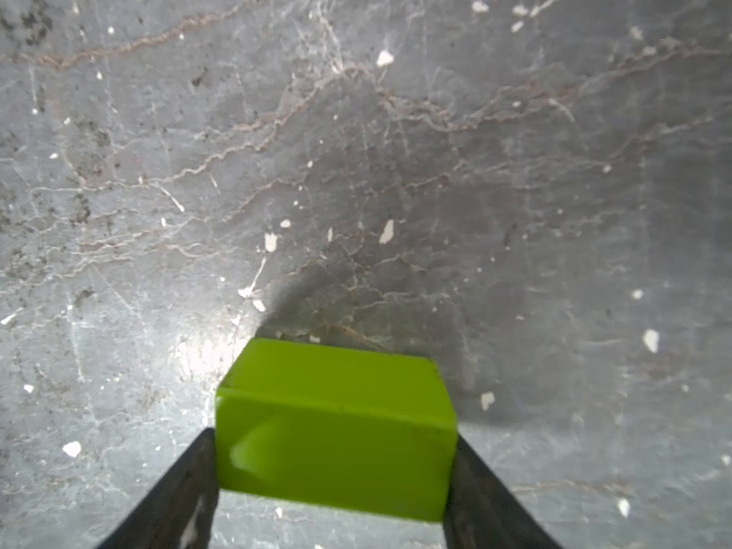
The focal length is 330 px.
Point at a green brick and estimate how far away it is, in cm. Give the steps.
Location: (337, 427)
Edge pixels: (216, 407), (455, 444)
Size in the image = sqrt((455 - 216)^2 + (444 - 407)^2) = 242 px
Real size ≈ 6.0 cm
Depth = focal length * real size / size in the image = 330 * 6.0 / 242 = 8.2 cm
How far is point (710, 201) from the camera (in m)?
0.091
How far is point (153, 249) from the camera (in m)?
0.109
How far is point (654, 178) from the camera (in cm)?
9.1
